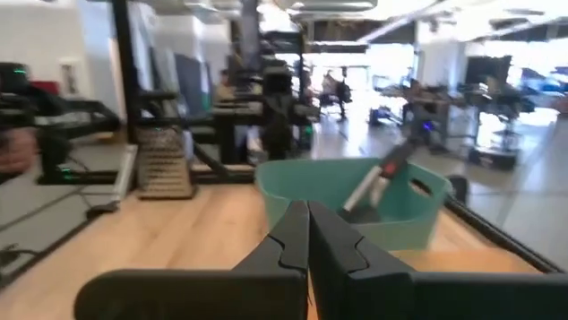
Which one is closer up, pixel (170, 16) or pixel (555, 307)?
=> Pretty sure it's pixel (555, 307).
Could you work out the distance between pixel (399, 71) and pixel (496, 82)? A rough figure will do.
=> Close to 1.4 meters.
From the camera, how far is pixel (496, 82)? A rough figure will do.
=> It's roughly 3.6 meters from the lens.
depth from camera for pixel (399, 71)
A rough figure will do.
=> The depth is 4.7 meters.
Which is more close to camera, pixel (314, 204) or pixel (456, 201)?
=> Pretty sure it's pixel (314, 204).
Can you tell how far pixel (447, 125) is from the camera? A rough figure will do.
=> That's 4.1 meters.
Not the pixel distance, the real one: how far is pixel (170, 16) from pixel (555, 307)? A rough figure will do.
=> Estimated: 5.6 meters.
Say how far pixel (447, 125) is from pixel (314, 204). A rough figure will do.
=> Just about 4.6 meters.
